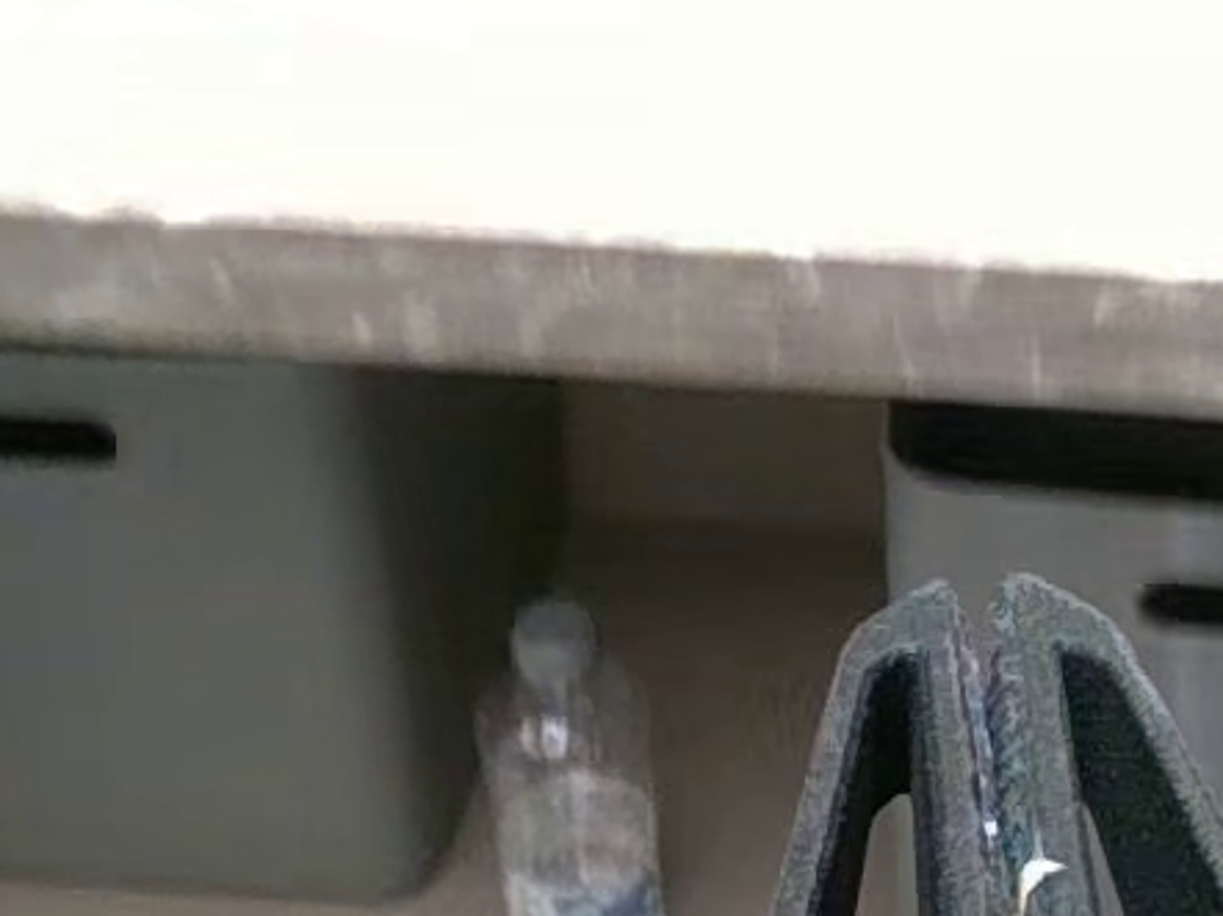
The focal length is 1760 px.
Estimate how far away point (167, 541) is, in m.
0.68
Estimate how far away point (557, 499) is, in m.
0.99
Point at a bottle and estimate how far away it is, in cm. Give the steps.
Position in the image: (560, 718)
Opposite edges: (490, 797), (647, 782)
Span in the image = √((647 − 490)² + (797 − 782)²) = 158 px
True span ≈ 6.5 cm
Depth = focal length × true span / span in the image = 1760 × 6.5 / 158 = 72.4 cm
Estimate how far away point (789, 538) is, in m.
1.06
